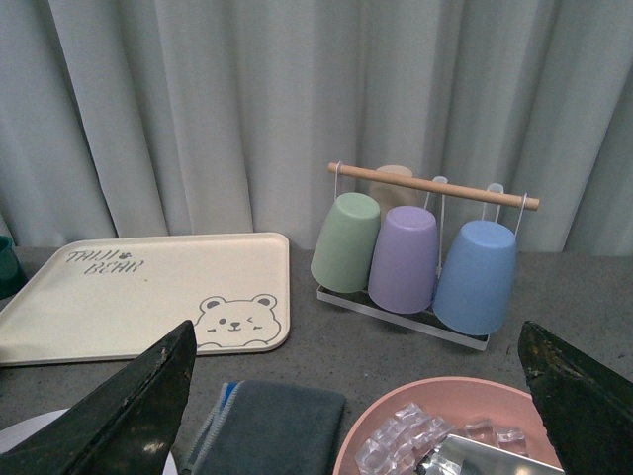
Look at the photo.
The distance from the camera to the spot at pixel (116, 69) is 515 mm.
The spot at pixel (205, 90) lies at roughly 528 mm from the camera.
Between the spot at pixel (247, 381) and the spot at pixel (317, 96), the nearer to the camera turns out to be the spot at pixel (247, 381).
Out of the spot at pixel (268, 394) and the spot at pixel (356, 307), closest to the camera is the spot at pixel (268, 394).
